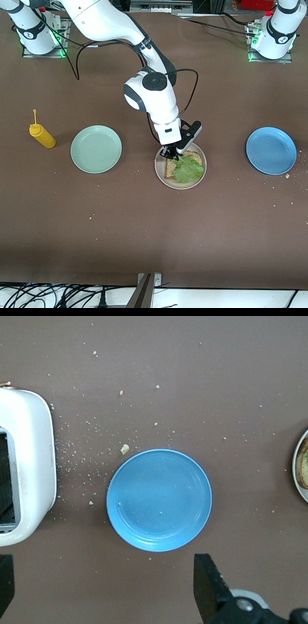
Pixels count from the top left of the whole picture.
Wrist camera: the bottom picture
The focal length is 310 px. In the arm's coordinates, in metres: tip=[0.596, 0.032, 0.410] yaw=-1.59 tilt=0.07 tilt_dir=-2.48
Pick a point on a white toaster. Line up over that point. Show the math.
White toaster: pixel (30, 434)
Where the gripper would land: (109, 447)
Gap right in the picture ≈ -0.107 m
Gap up in the picture ≈ 0.042 m
Picture right, in the arm's axes = (cos(yaw), sin(yaw)) = (cos(-1.59), sin(-1.59)) = (-0.019, -1.000)
Picture up, in the arm's axes = (-sin(yaw), cos(yaw)) = (1.000, -0.019)
Move = gap right · picture right + gap up · picture up = -0.107 · (-0.019, -1.000) + 0.042 · (1.000, -0.019) = (0.044, 0.106) m
Goal = tip + move = (0.596, 0.032) + (0.044, 0.106) = (0.640, 0.138) m
Distance to move = √(0.044² + 0.106²) = 0.115 m
Lined up already (within 0.02 m)? 0.115 ≥ 0.02, so no
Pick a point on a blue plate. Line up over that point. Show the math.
Blue plate: pixel (160, 499)
Where the gripper would land: (109, 447)
Gap right in the picture ≈ 0.094 m
Gap up in the picture ≈ -0.102 m
Picture right, in the arm's axes = (cos(yaw), sin(yaw)) = (cos(-1.59), sin(-1.59)) = (-0.019, -1.000)
Picture up, in the arm's axes = (-sin(yaw), cos(yaw)) = (1.000, -0.019)
Move = gap right · picture right + gap up · picture up = 0.094 · (-0.019, -1.000) + (-0.102) · (1.000, -0.019) = (-0.104, -0.092) m
Goal = tip + move = (0.596, 0.032) + (-0.104, -0.092) = (0.492, -0.060) m
Distance to move = √((-0.104)² + (-0.092)²) = 0.139 m
Lined up already (within 0.02 m)? 0.139 ≥ 0.02, so no
